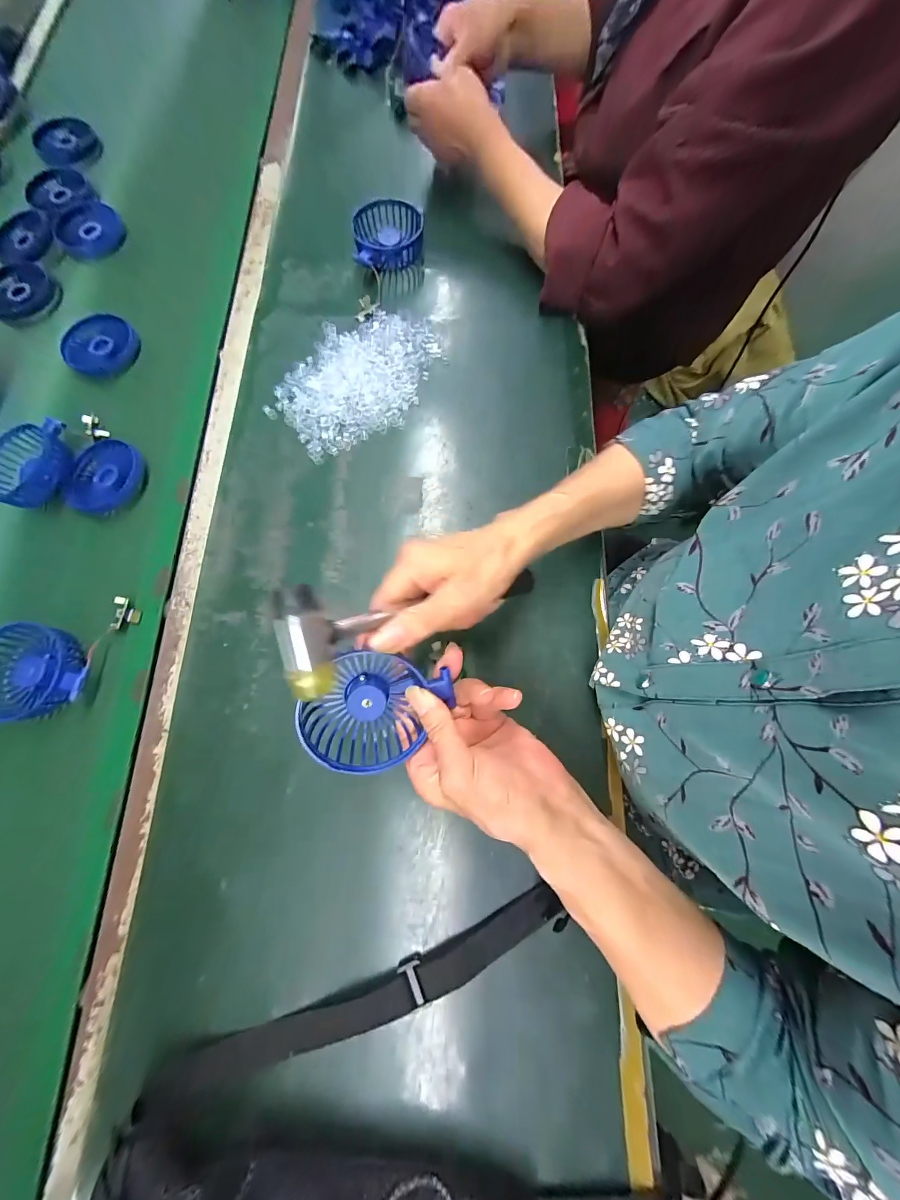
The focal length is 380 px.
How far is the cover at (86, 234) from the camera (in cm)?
50.5
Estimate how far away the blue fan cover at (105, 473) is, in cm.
42.0
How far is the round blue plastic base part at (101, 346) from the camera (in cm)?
46.7
